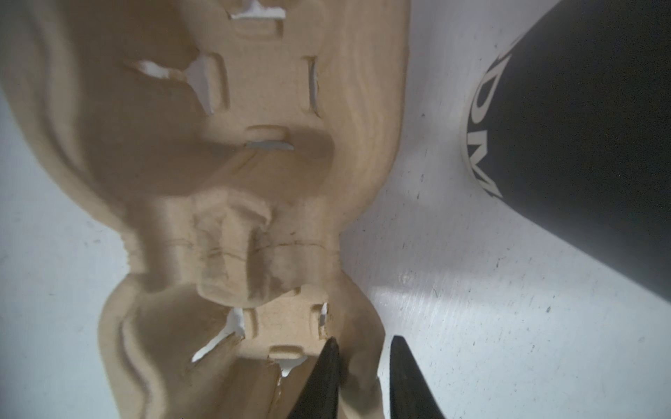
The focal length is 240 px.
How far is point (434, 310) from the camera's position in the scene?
13.1 cm

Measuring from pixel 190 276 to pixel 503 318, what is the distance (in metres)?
0.153

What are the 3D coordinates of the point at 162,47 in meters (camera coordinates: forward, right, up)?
(0.080, -0.066, 0.054)

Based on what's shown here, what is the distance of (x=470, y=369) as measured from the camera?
14.1 cm

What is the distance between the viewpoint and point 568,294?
130 millimetres

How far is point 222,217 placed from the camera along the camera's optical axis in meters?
0.072

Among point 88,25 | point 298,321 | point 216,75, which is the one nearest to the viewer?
point 88,25

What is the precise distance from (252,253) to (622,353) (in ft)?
0.703

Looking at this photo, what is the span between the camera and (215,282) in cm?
7.7

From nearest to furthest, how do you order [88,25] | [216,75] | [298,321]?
[88,25], [216,75], [298,321]

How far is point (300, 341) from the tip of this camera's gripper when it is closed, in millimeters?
49

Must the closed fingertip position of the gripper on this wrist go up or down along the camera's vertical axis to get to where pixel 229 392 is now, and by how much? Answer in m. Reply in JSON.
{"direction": "down", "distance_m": 0.035}

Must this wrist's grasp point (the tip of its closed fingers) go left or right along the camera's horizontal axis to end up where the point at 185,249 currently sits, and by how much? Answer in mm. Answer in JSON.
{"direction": "left", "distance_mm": 55}

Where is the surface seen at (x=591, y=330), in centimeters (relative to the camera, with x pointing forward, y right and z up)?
(13.6, 13.6, -6.1)

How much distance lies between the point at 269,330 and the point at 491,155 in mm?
130

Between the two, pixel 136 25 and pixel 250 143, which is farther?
pixel 250 143

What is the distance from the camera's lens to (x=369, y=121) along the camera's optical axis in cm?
6.4

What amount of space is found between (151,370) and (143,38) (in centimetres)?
10.7

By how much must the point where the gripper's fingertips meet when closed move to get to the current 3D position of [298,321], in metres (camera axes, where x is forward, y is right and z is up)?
(0.033, -0.030, -0.002)

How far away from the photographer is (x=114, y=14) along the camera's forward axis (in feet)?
0.221

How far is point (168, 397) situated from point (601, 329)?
0.725ft

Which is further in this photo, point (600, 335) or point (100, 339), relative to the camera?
point (600, 335)

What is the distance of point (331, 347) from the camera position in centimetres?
8.5

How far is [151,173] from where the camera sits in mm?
78

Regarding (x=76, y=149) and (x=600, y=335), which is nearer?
(x=76, y=149)

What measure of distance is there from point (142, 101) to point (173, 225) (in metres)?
0.040

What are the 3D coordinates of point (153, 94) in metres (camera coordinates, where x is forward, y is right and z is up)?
(0.079, -0.068, 0.039)
